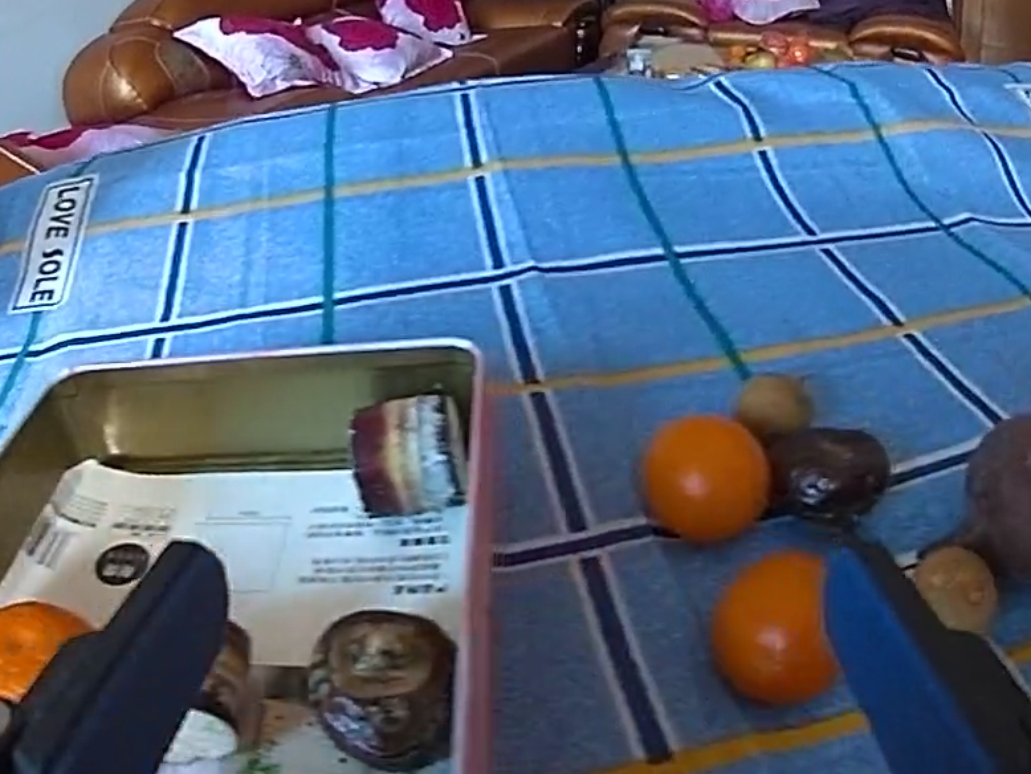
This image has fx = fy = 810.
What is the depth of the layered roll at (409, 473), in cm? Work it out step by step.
Physical span ≈ 3.3 cm
Edge pixels: (399, 398), (416, 515)
Apparent span = √((416 − 399)² + (515 − 398)²) = 118 px
Distance from the camera = focal length × physical span ÷ apparent span = 810 × 3.3 ÷ 118 = 22.7 cm
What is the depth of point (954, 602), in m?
0.168
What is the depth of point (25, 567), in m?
0.208
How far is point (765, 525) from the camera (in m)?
0.222
